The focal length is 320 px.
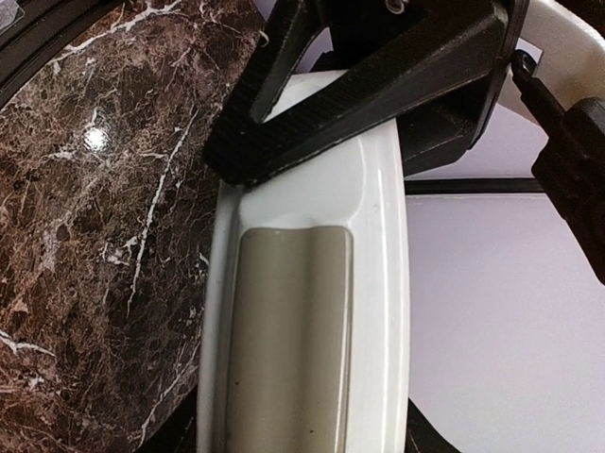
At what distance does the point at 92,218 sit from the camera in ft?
0.957

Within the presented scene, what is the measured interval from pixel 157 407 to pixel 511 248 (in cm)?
76.0

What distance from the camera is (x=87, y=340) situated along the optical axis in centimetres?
28.2

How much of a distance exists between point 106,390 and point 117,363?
36mm

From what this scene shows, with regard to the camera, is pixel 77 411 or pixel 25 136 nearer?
pixel 25 136

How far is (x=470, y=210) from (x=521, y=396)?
46.5 cm

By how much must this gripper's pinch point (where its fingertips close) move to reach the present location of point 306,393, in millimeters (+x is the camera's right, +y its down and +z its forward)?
(2, -22, -40)

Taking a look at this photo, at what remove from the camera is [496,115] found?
571mm

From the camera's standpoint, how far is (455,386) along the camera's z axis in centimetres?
54.0

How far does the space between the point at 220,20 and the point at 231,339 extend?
51.4cm

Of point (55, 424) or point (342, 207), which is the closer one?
point (342, 207)

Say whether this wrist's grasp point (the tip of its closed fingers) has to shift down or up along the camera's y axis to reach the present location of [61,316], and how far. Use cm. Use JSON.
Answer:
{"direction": "down", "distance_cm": 3.8}

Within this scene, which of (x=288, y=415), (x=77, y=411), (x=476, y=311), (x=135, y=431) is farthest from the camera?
(x=476, y=311)

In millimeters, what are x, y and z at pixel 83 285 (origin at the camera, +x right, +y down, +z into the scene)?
(-217, 60, 282)

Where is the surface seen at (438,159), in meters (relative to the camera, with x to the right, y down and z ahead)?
(0.049, -0.023, 0.101)

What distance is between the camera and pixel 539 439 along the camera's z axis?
1.281 ft

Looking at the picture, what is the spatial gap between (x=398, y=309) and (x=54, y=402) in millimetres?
363

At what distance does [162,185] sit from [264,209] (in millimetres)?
338

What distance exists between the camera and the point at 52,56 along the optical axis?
9.15 inches

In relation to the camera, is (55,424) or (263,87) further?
(55,424)

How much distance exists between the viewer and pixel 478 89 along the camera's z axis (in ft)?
0.269

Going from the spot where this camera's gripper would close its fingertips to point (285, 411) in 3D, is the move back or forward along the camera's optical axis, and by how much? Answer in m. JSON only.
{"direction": "back", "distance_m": 0.040}

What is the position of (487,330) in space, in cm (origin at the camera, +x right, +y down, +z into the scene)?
(40.3, 21.6, 56.8)

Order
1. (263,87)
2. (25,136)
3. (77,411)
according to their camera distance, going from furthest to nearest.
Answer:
(77,411) > (25,136) > (263,87)

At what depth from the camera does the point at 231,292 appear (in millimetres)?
65

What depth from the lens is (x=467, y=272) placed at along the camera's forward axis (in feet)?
2.170

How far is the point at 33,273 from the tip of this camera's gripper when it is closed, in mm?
287
